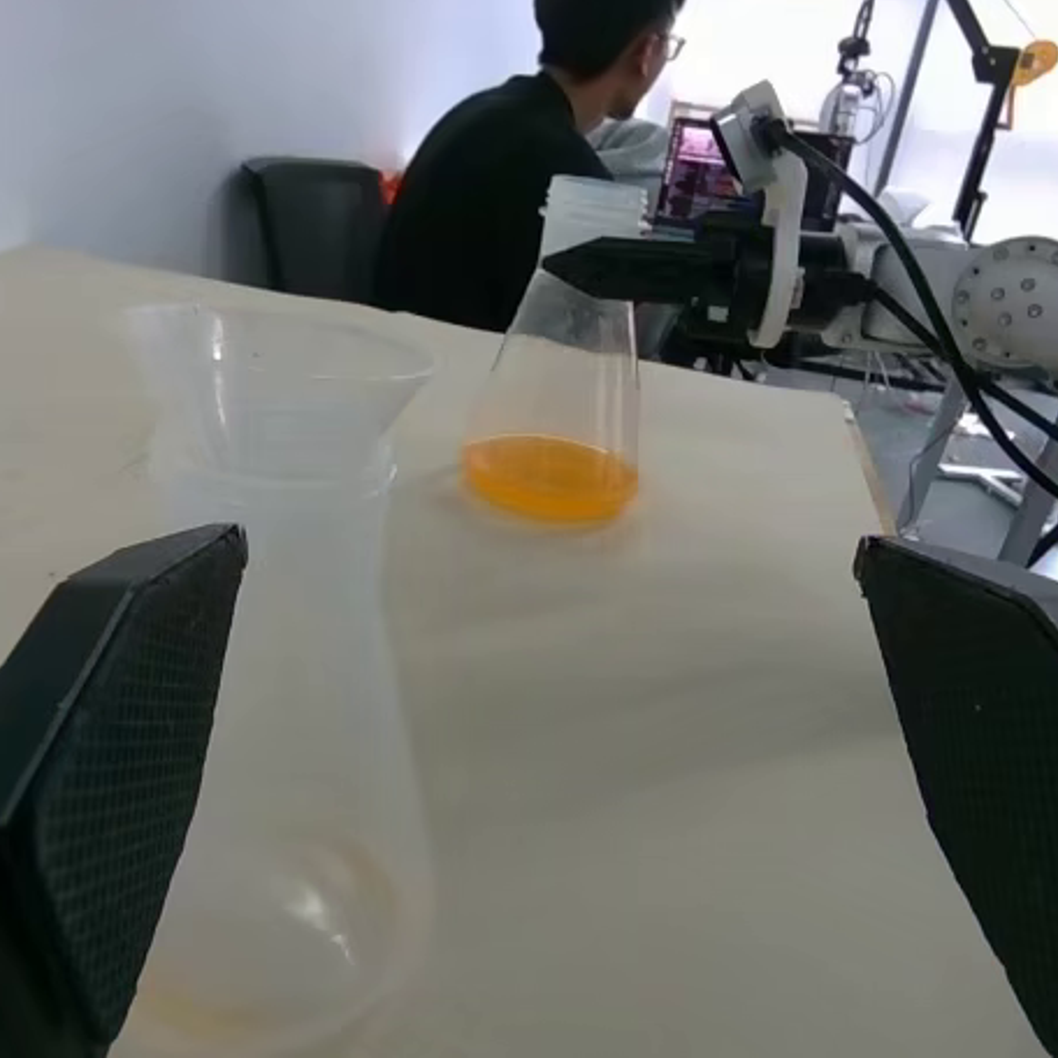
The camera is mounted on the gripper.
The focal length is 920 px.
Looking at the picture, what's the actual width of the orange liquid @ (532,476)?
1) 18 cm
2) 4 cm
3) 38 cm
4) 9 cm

2)

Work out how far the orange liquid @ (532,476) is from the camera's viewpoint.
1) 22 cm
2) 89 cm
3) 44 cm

3)

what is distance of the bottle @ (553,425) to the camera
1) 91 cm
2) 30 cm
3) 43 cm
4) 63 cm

3)

